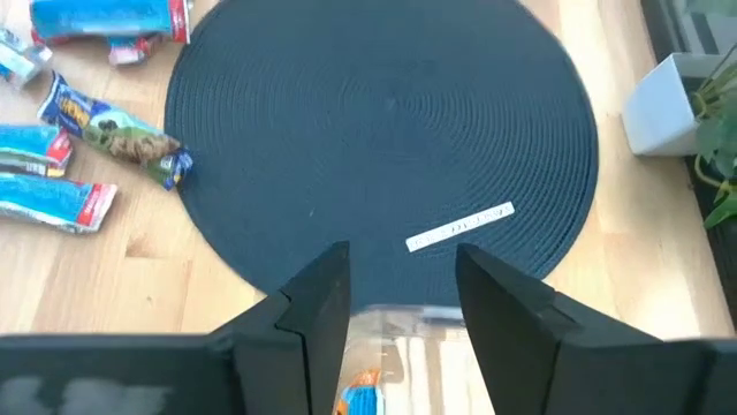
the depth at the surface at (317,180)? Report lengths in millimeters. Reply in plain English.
Estimated at 302 mm.
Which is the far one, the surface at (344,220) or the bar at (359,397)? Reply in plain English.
The surface at (344,220), by depth.
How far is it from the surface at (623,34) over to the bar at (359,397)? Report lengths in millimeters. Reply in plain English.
~444 mm
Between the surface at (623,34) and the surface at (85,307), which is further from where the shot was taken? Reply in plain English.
The surface at (623,34), by depth.
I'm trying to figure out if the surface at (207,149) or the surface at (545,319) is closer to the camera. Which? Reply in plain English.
The surface at (545,319), by the look of it.
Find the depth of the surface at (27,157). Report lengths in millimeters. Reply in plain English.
The surface at (27,157) sits about 260 mm away.
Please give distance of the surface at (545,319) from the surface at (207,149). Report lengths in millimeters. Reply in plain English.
294 mm or so.
